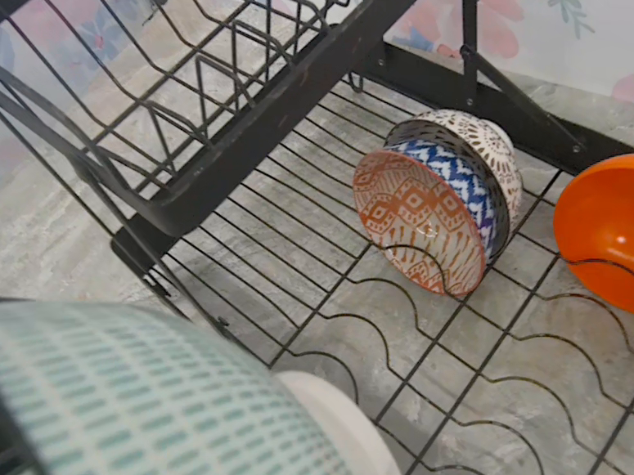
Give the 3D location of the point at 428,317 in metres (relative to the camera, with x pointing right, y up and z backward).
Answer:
(0.087, -0.060, -0.419)

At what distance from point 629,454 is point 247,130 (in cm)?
31.0

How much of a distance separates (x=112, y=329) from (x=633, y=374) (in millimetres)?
383

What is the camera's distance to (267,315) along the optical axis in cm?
45.7

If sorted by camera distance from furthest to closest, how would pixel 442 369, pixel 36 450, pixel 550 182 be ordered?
pixel 550 182, pixel 442 369, pixel 36 450

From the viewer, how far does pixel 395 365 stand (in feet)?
1.330

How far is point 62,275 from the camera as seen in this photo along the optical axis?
1.779ft

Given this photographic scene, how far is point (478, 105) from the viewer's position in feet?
1.466

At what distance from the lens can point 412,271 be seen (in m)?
0.430

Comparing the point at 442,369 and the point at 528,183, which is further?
the point at 528,183

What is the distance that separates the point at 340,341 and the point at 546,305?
0.160 meters

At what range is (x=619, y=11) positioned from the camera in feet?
1.463

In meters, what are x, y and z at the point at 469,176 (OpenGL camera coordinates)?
(0.097, 0.035, -0.348)

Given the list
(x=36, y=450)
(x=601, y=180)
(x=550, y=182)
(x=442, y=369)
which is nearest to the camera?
(x=36, y=450)

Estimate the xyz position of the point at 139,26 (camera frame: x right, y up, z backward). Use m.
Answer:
(-0.236, 0.262, -0.799)

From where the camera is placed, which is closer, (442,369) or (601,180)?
(601,180)

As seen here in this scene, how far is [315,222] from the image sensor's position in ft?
1.629

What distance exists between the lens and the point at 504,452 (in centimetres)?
35.3

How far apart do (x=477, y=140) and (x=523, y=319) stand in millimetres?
135

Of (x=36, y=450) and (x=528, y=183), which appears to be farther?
(x=528, y=183)

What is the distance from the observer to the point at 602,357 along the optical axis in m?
0.369

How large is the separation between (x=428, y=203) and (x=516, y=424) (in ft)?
0.522

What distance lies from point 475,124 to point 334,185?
178 mm
